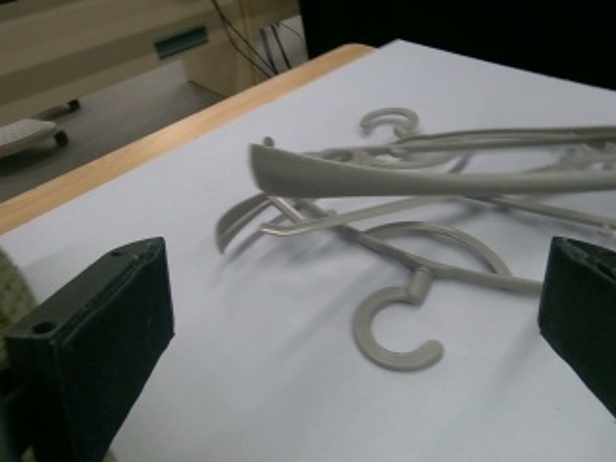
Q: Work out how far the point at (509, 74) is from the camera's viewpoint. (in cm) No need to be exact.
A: Estimated at 55 cm.
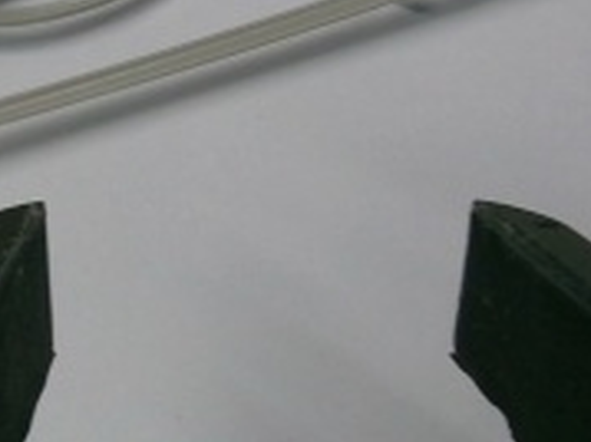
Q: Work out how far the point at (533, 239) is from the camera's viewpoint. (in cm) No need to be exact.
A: Estimated at 9 cm.
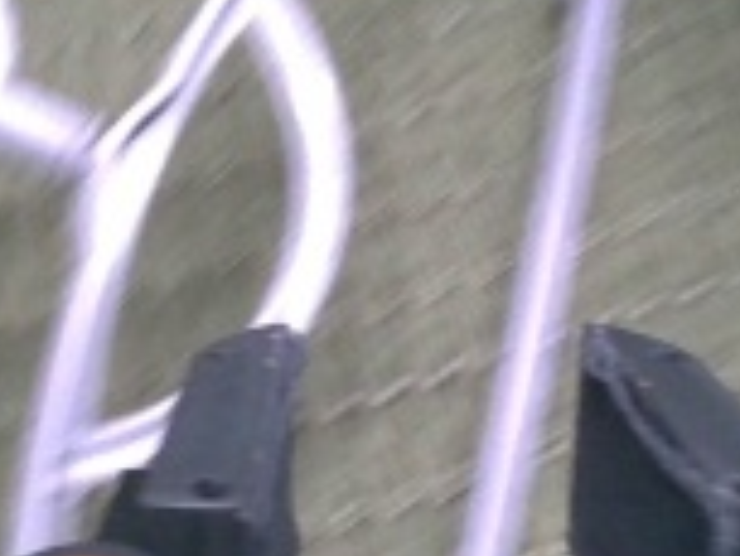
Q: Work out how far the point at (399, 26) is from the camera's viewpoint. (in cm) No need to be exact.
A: Estimated at 29 cm.
